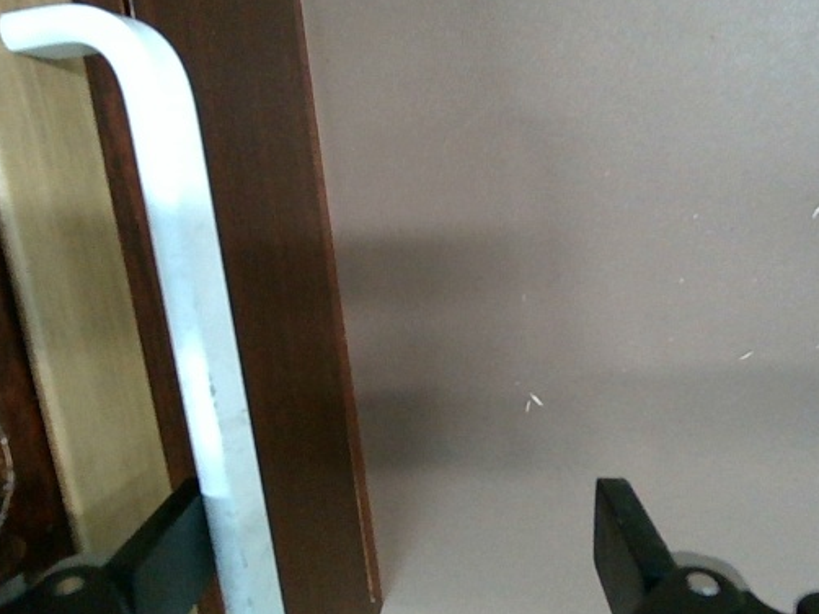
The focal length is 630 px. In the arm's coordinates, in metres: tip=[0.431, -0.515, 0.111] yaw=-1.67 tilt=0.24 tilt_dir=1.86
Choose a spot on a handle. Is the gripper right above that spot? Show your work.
Handle: pixel (185, 302)
Spot straight below the gripper: (486, 368)
Error right in the image ≈ -0.033 m
Error up in the image ≈ 0.063 m
Image right, in the arm's axes = (cos(yaw), sin(yaw)) = (cos(-1.67), sin(-1.67)) = (-0.099, -0.995)
Image up, in the arm's axes = (-sin(yaw), cos(yaw)) = (0.995, -0.099)
Move = error right × image right + error up × image up = -0.033 × (-0.099, -0.995) + 0.063 × (0.995, -0.099) = (0.066, 0.027) m
Target = tip + move = (0.431, -0.515) + (0.066, 0.027) = (0.497, -0.488) m
Length of the move = √(0.066² + 0.027²) = 0.071 m
Lined up (within 0.02 m)? 0.071 ≥ 0.02, so no
